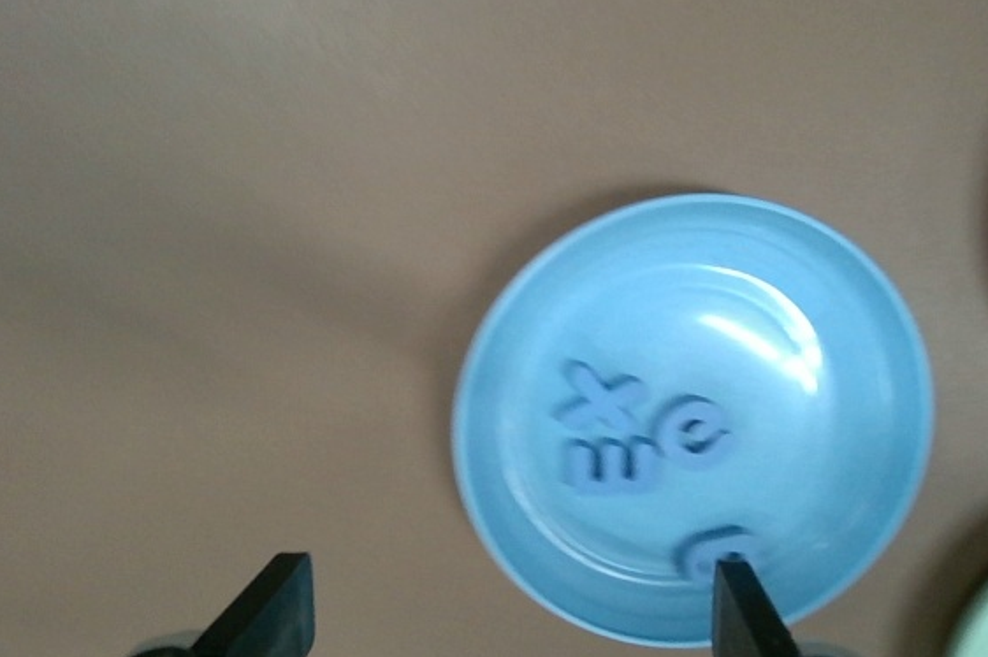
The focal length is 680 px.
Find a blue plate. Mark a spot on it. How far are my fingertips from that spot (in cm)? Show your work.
Where the fingertips would meet: at (514, 591), depth ~ 16.4 cm
Blue plate: at (695, 387), depth ~ 29.8 cm
Forward = object depth - fingertip depth = 29.8 - 16.4 = 13.4 cm
Right of the fingertips ~ 7.0 cm
Down from the fingertips ~ -3.9 cm
Straight-line distance = sqrt(forward**2 + right**2 + down**2) = sqrt(13.4**2 + 7.0**2 + (-3.9)**2) = 15.6 cm
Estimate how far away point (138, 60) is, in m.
0.266
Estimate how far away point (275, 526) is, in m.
0.309
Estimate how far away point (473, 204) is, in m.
0.283
